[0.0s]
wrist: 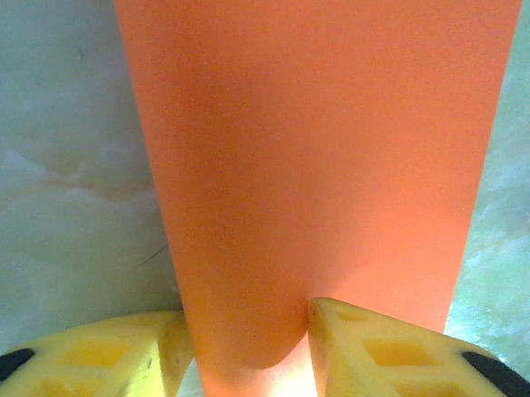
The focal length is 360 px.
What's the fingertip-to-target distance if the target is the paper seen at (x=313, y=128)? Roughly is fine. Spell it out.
five centimetres
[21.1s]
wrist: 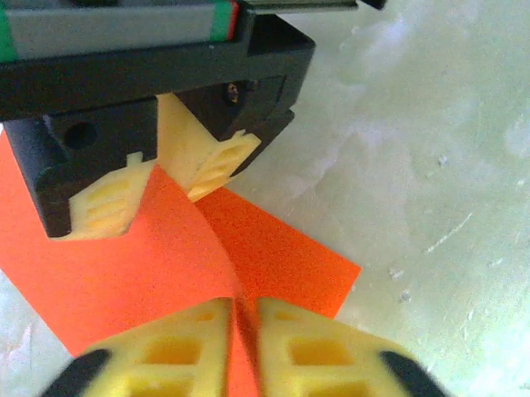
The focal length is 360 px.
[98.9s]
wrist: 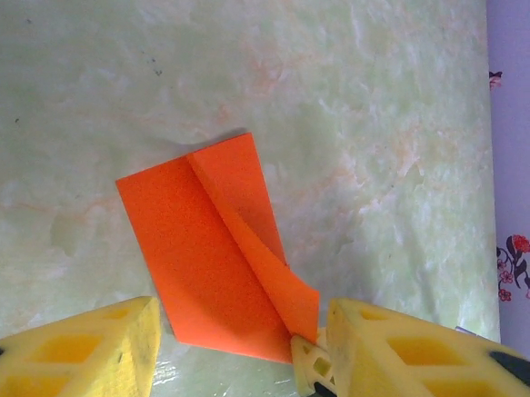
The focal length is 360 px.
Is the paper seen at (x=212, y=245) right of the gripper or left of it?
left
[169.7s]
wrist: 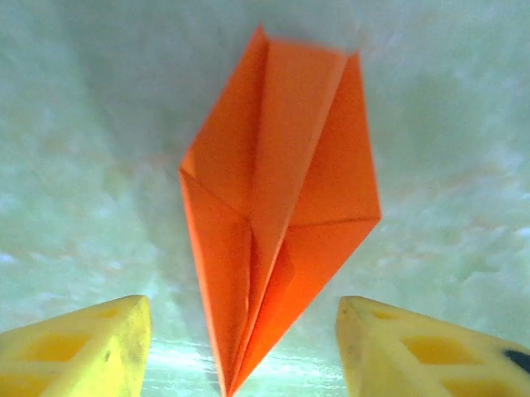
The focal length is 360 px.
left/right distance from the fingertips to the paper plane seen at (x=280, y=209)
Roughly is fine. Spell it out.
two centimetres right
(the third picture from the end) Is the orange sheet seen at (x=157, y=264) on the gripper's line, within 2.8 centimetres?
no
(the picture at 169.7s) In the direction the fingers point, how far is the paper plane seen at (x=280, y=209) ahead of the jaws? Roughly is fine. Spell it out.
eight centimetres
